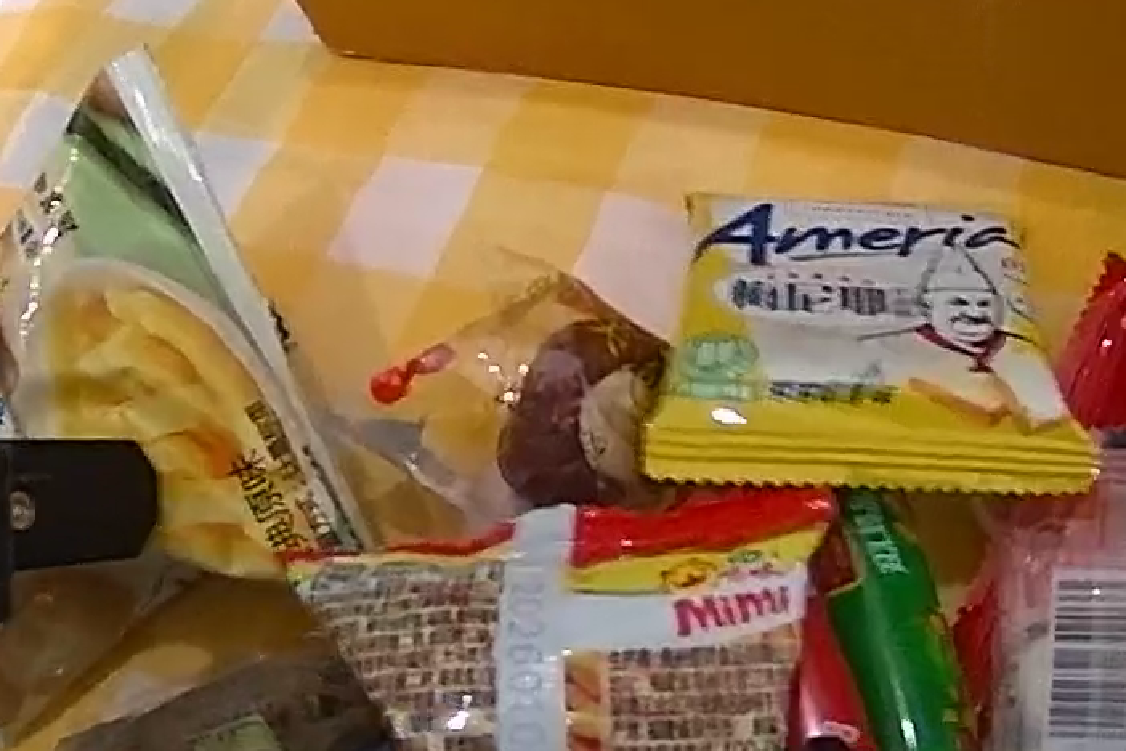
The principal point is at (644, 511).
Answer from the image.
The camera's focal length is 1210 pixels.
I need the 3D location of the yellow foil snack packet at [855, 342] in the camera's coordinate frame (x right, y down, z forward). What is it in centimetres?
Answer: 3.9, -2.2, 18.5
